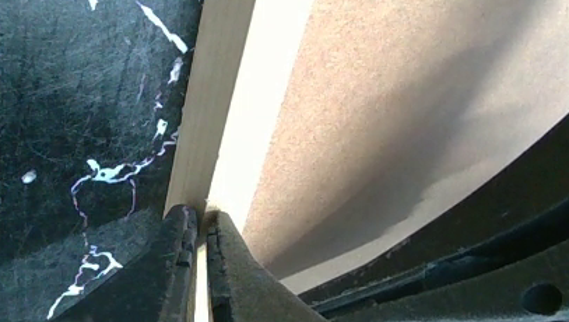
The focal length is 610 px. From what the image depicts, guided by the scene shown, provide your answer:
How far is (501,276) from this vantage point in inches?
6.66

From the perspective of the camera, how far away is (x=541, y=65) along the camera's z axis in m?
0.24

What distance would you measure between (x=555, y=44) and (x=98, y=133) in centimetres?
18.4

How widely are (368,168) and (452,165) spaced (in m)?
0.06

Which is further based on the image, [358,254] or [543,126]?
[543,126]

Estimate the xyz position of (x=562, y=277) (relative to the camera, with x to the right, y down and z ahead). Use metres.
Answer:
(0.070, 0.029, 0.163)

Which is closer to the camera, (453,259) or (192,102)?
(192,102)

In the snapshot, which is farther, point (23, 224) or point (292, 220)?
point (292, 220)

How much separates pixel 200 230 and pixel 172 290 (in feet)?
0.18

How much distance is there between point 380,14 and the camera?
153 millimetres

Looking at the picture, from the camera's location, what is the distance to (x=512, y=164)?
0.18m

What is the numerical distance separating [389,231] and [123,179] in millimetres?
135

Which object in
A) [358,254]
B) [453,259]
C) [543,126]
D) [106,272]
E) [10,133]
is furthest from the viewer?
[543,126]

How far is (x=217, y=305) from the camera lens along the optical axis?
8.7cm

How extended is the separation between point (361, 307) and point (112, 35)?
10.9 cm

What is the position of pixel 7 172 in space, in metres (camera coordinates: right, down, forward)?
(-0.055, 0.002, 0.114)

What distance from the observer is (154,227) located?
0.16 metres

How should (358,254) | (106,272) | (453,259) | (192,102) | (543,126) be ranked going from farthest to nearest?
(543,126) → (358,254) → (453,259) → (106,272) → (192,102)

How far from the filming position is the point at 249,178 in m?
0.15

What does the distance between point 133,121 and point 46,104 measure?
0.073 ft

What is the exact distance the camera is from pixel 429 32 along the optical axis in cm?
17.3

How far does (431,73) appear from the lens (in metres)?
0.19

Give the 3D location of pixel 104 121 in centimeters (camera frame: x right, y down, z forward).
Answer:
(-3.8, -0.8, 12.3)
